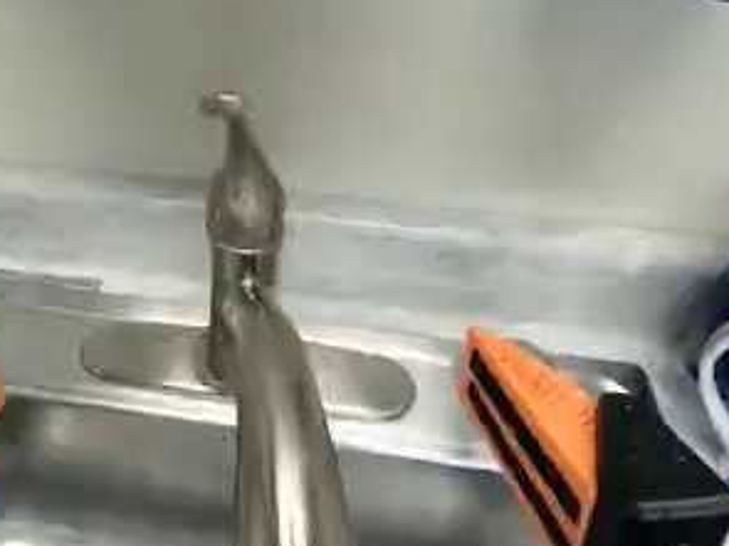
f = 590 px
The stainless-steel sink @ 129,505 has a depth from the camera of 51.2 centimetres.
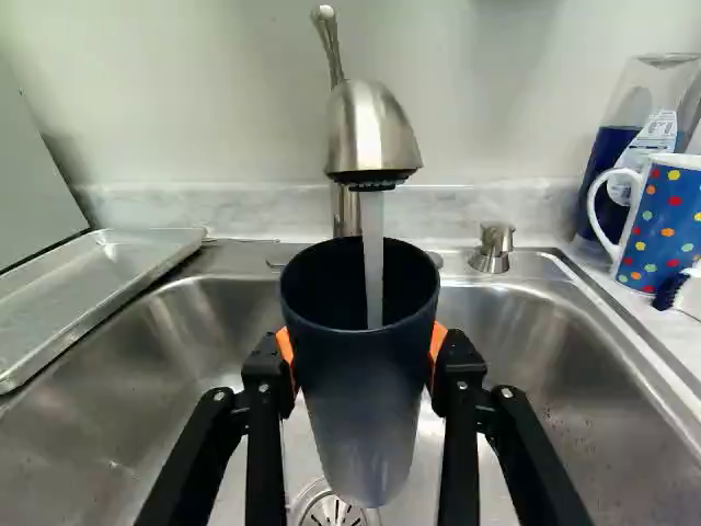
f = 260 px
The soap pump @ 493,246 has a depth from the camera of 34.7 centimetres.
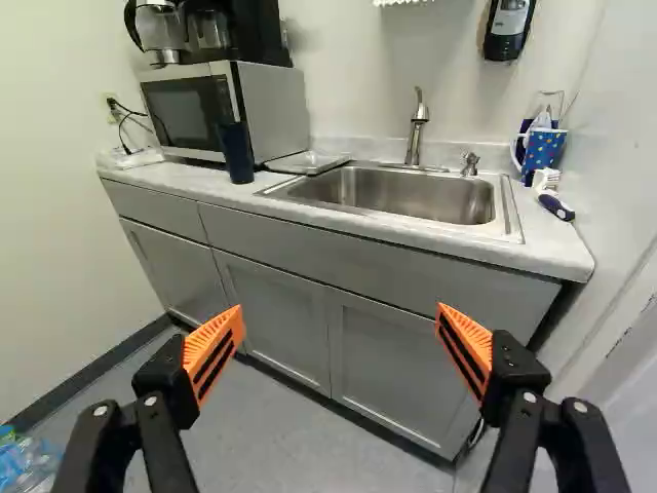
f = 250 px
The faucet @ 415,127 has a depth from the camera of 82.8 centimetres.
